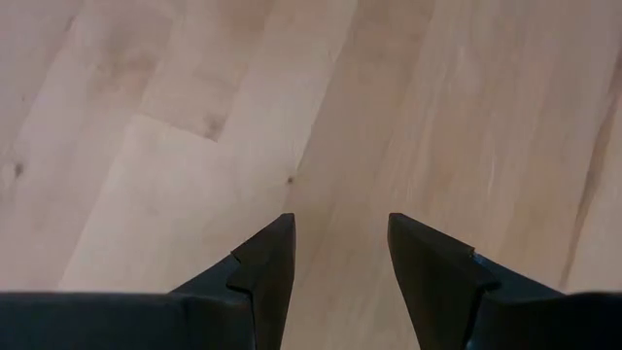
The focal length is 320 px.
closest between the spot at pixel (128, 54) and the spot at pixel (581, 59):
spot at pixel (128, 54)
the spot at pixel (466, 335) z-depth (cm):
6.3
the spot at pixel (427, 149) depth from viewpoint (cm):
19.5
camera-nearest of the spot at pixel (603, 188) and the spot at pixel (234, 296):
spot at pixel (234, 296)
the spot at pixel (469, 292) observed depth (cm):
6.1
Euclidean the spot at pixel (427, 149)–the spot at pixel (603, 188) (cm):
13.2
